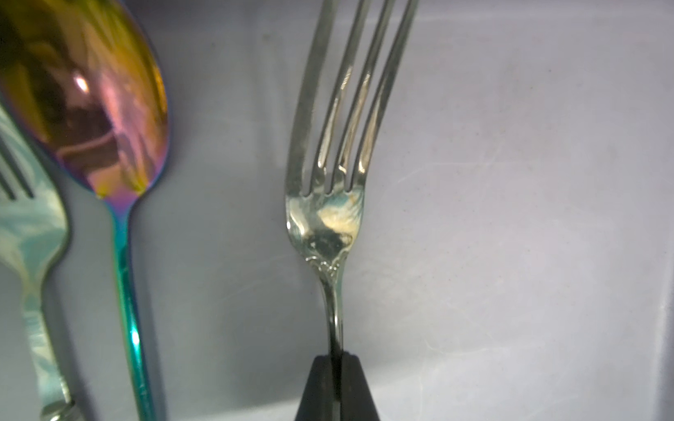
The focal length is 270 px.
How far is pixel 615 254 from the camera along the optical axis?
0.393 ft

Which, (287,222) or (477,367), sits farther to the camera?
(477,367)

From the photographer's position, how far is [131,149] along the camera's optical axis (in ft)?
0.246

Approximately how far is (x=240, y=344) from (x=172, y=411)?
0.034 m

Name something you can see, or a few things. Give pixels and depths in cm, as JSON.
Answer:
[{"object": "rainbow spoon", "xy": [70, 81], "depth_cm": 6.5}, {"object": "lilac tray", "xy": [538, 220], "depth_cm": 11.1}, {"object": "silver fork", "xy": [327, 204], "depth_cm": 8.9}]

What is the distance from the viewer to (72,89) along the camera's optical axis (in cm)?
6.6

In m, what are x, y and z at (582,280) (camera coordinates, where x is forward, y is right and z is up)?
(0.119, 0.106, -0.028)

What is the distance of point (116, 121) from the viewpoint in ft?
0.232

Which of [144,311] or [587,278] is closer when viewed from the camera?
[144,311]

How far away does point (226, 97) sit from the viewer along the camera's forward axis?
0.086 m

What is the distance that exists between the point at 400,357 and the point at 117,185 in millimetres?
114

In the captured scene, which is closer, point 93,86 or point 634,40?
point 93,86

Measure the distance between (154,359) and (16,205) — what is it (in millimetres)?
61

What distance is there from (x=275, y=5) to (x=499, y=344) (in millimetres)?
147

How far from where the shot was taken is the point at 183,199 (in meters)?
0.089

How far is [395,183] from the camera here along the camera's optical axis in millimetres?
99

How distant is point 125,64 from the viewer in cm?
6.7

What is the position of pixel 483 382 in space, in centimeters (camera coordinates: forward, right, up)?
(12.0, 6.4, -7.0)
